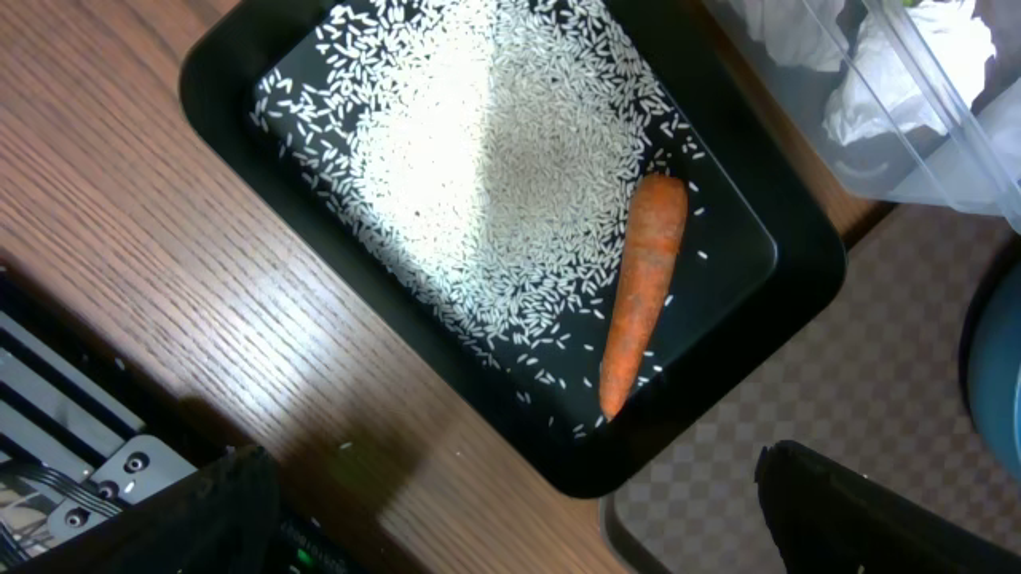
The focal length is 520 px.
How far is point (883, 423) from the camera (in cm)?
32.1
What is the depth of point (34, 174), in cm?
23.6
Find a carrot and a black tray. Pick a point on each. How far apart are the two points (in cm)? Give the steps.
Carrot: pixel (658, 216), depth ≈ 24.8 cm
Black tray: pixel (771, 271), depth ≈ 29.0 cm
Gap across the image ≈ 8.0 cm
Depth gap = 29.0 - 24.8 = 4.2 cm
Straight-line distance = sqrt(gap across the image^2 + depth gap^2) = sqrt(8.0^2 + 4.2^2) = 9.0 cm
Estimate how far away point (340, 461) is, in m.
0.28
